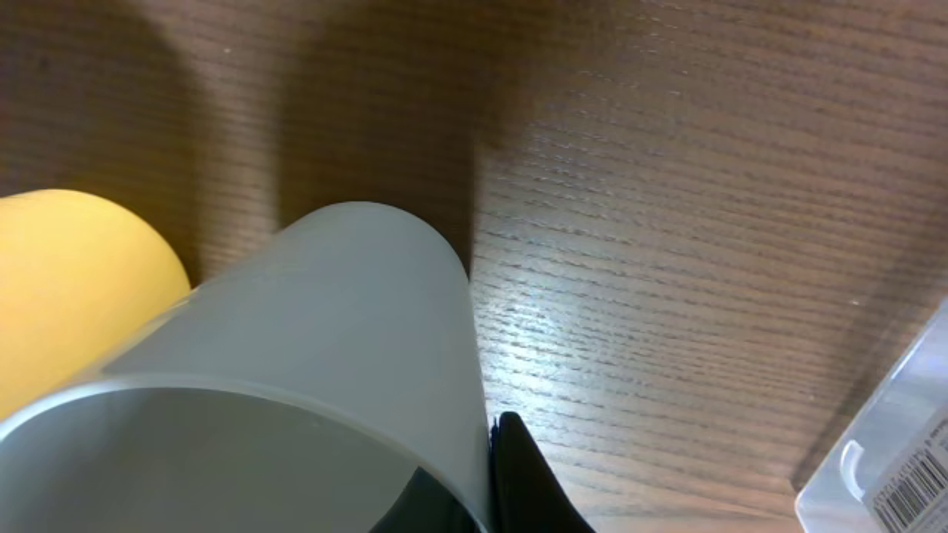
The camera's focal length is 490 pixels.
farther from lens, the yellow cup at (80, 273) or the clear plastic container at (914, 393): clear plastic container
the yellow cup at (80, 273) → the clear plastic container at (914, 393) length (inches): 9
